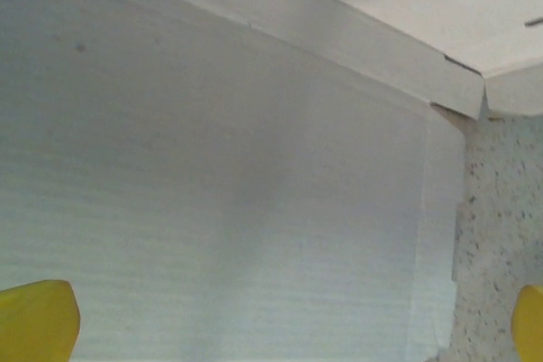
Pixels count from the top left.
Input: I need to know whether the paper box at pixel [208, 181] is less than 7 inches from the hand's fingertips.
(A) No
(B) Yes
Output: (B) Yes
